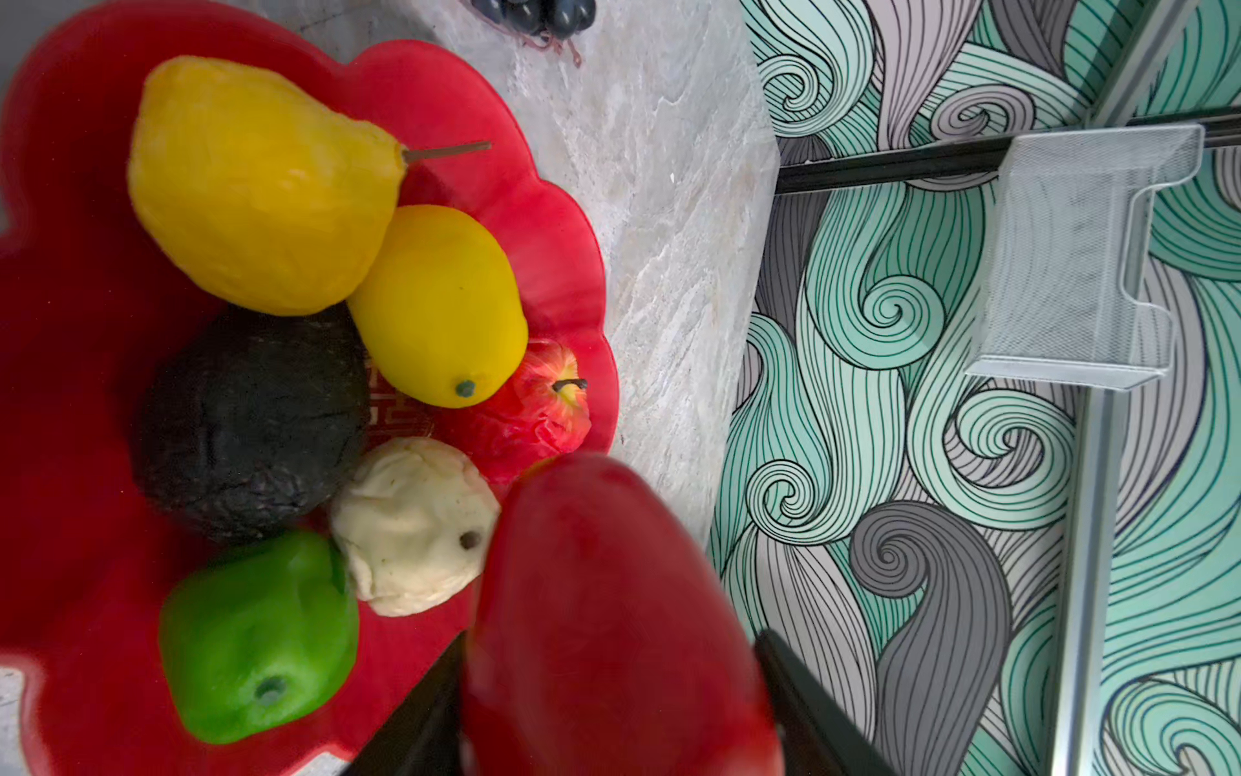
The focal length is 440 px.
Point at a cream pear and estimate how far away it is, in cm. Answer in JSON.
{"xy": [408, 524], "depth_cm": 14.7}
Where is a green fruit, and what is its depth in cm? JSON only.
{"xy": [258, 631], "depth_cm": 11.7}
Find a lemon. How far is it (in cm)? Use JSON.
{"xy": [436, 302], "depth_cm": 14.6}
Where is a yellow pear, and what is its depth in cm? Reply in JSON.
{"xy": [254, 188], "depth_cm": 10.1}
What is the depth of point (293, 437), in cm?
12.8
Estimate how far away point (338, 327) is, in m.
0.148
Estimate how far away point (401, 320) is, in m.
0.144
